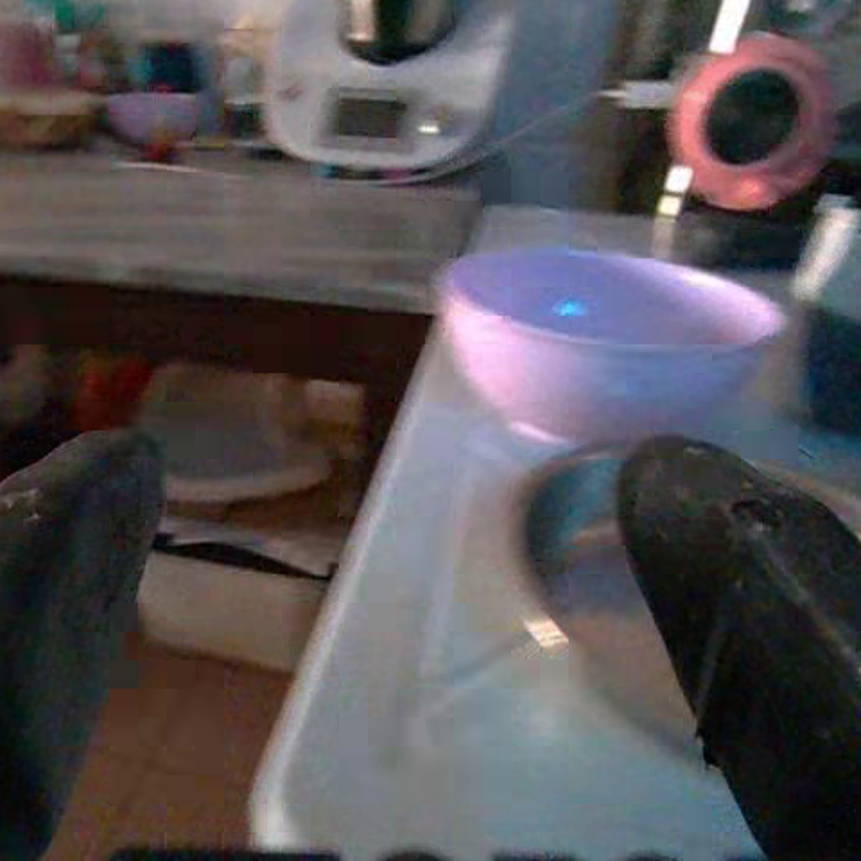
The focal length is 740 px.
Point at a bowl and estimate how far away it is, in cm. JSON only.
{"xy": [580, 345], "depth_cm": 26.8}
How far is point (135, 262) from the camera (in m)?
0.57
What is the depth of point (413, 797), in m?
0.18
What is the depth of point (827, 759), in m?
0.06
